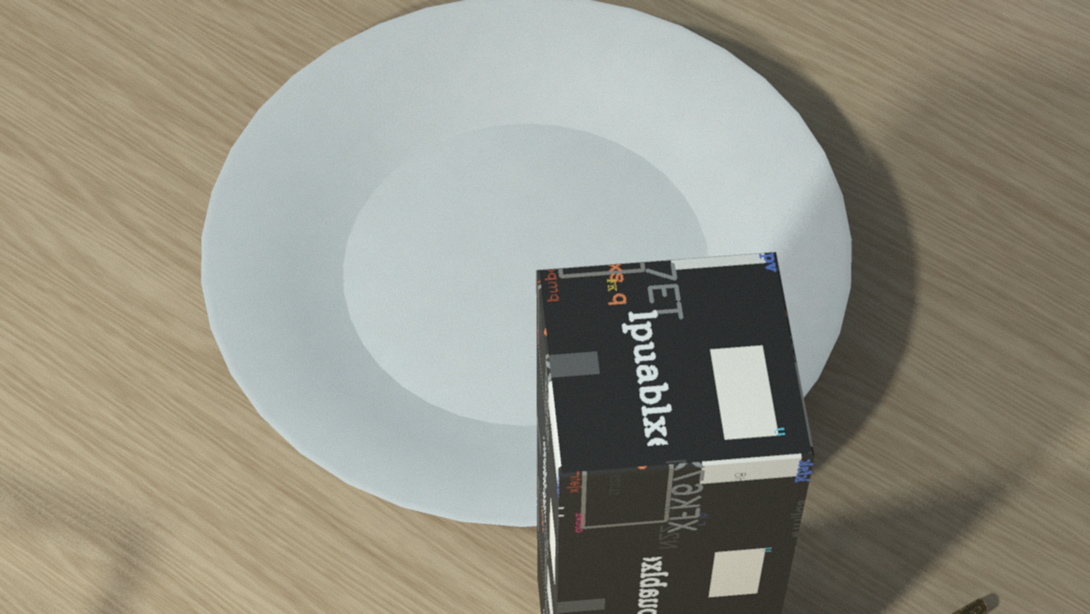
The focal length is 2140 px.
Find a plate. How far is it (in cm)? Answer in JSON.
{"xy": [455, 213], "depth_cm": 88.2}
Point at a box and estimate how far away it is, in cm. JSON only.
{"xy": [668, 438], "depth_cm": 59.4}
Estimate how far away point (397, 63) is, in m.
0.909
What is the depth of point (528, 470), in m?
0.805
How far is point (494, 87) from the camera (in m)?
0.912
